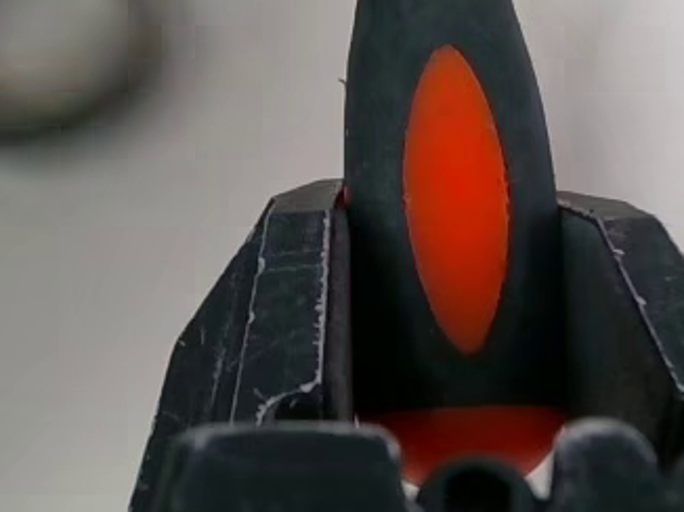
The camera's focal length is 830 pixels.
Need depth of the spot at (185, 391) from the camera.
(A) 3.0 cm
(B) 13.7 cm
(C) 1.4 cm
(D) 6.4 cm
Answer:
(D) 6.4 cm
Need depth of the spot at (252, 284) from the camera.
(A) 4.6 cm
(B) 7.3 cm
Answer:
(B) 7.3 cm
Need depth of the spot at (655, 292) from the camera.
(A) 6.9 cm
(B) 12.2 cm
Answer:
(A) 6.9 cm
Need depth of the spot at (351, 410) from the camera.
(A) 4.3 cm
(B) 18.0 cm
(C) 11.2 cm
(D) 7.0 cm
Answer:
(D) 7.0 cm
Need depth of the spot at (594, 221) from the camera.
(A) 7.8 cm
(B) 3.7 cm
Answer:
(A) 7.8 cm
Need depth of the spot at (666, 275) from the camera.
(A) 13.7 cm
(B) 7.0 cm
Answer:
(B) 7.0 cm
